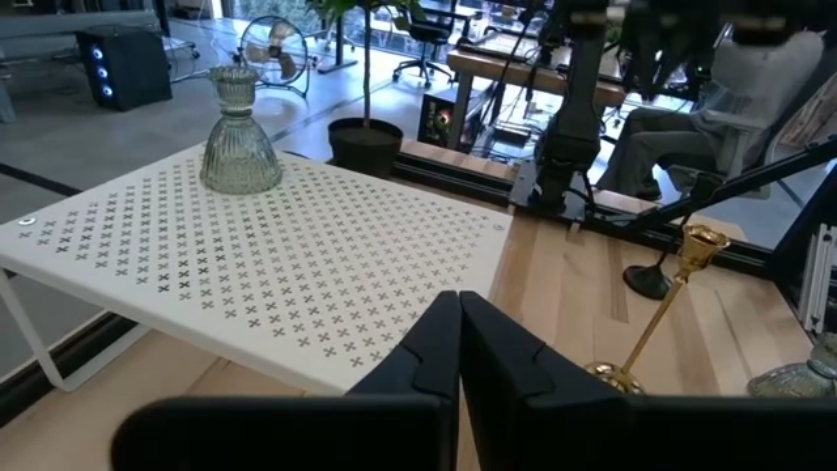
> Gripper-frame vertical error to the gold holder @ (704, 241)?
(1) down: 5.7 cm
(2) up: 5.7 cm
(1)
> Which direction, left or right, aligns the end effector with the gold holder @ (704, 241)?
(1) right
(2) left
(1)
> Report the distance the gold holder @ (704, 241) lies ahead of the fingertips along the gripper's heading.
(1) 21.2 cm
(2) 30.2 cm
(1)
